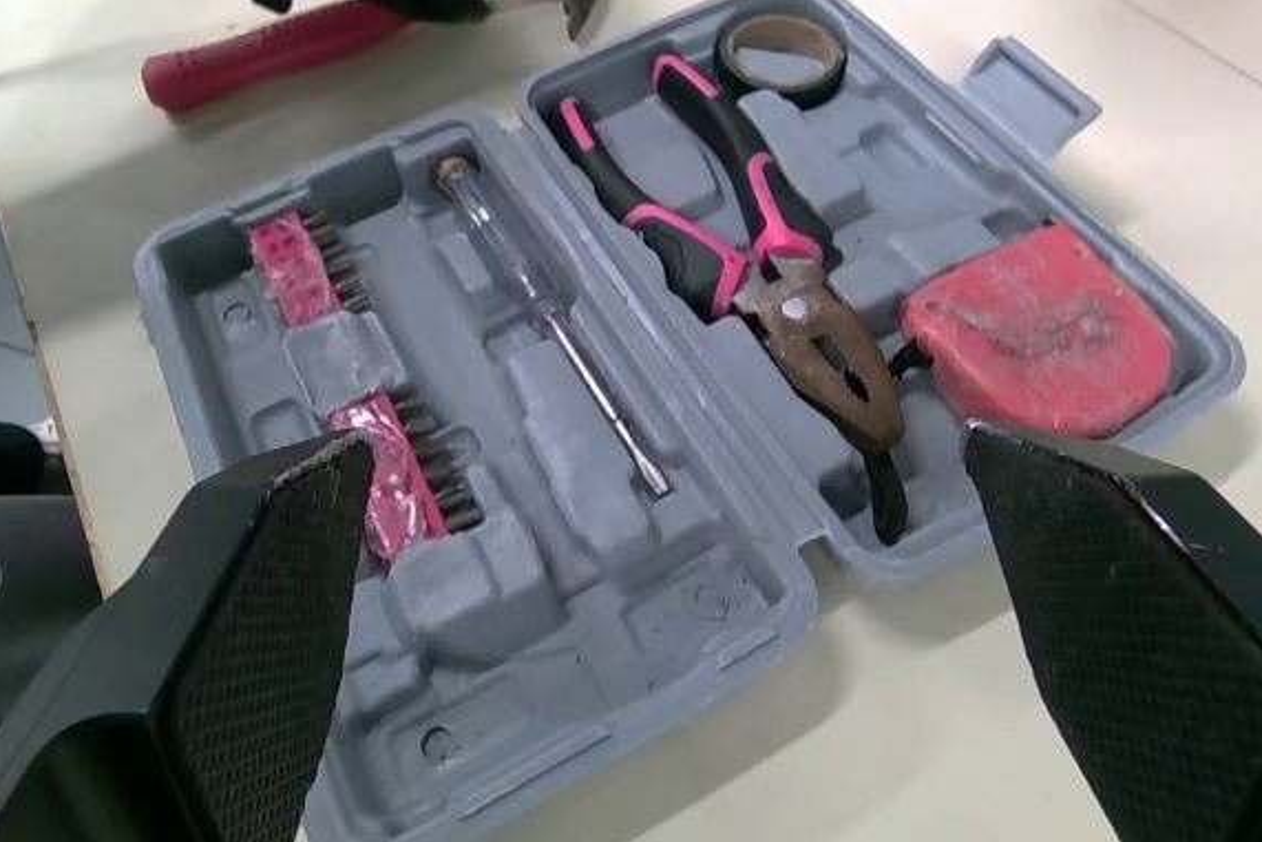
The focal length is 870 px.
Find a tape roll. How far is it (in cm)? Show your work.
Position in the image: (776, 32)
Edge pixels: (715, 49), (846, 68)
Size in pixels = √((846 - 715)² + (68 - 49)²) = 132 px
True size ≈ 4.5 cm
Distance = focal length × true size / size in pixels = 870 × 4.5 / 132 = 29.7 cm
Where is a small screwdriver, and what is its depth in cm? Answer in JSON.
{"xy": [456, 175], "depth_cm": 27.4}
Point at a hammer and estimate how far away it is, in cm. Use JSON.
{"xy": [182, 80], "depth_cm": 31.8}
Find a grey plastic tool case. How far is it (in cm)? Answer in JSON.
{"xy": [551, 637], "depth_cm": 20.7}
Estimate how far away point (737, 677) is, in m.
0.190
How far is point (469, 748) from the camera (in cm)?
19.3
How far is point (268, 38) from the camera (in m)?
0.324
